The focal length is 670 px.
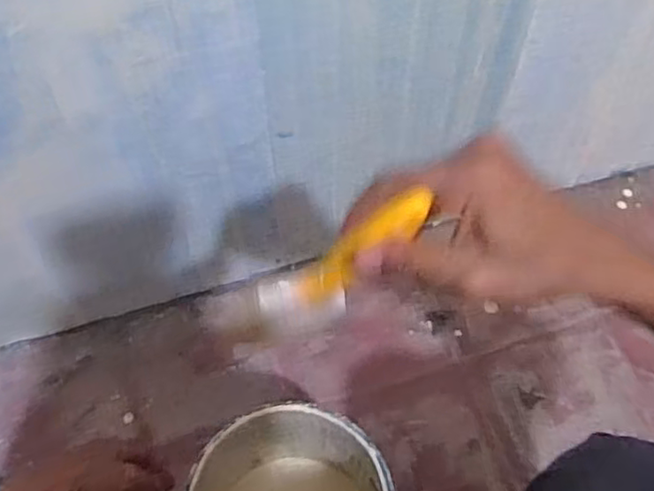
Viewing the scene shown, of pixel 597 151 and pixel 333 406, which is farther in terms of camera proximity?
pixel 597 151

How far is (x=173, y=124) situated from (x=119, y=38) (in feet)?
0.376

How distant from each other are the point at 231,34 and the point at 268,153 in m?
0.164

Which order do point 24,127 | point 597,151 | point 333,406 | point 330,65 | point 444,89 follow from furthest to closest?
point 597,151
point 333,406
point 444,89
point 330,65
point 24,127

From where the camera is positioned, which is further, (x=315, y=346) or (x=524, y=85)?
(x=315, y=346)

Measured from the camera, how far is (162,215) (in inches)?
29.69

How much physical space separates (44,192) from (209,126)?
0.584ft

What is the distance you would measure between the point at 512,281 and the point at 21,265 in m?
0.589

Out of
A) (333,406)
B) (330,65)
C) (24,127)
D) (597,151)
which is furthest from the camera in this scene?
(597,151)

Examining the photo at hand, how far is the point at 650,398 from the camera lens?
81.8 cm

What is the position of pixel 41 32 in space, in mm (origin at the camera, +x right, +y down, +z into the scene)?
(-224, -167, 522)

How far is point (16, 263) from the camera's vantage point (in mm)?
730

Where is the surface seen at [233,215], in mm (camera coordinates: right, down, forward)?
(-110, -36, 796)

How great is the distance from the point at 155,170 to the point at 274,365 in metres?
0.291

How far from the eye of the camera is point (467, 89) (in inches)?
29.01

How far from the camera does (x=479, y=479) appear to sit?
2.523 ft

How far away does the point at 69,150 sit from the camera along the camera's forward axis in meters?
0.636

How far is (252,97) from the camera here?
2.135ft

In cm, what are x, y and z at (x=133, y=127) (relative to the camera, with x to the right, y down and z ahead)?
(-18.3, -11.1, 63.4)

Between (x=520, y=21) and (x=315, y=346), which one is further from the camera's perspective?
(x=315, y=346)

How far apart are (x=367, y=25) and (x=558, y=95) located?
0.297 m

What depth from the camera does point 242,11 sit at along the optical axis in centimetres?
57.0

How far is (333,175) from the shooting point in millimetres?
795
